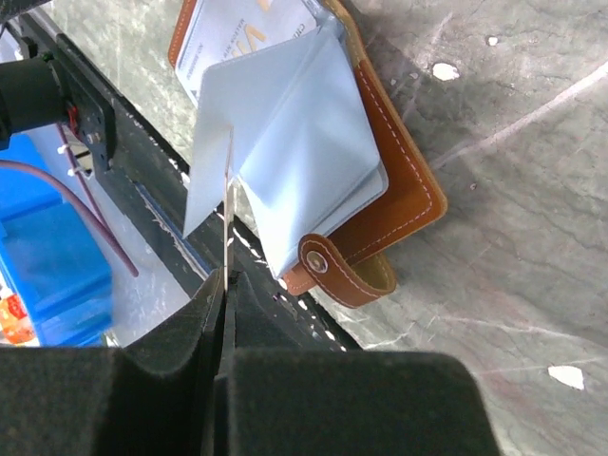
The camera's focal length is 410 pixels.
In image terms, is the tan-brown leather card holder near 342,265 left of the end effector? No.
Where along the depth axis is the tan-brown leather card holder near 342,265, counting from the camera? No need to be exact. About 15 cm.
